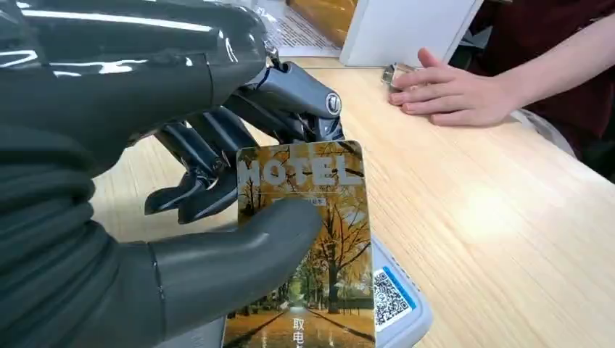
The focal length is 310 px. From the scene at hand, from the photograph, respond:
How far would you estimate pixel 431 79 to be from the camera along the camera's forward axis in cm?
37.1

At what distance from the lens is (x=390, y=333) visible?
0.417 feet

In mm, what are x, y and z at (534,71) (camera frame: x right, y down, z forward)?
(279, -132, 386)

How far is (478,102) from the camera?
0.373m

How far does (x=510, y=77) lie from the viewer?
38.6 centimetres

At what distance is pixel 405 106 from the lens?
0.355 m

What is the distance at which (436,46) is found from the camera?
1.520ft

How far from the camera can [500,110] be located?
38.2 cm

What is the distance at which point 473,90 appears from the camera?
37.0 centimetres
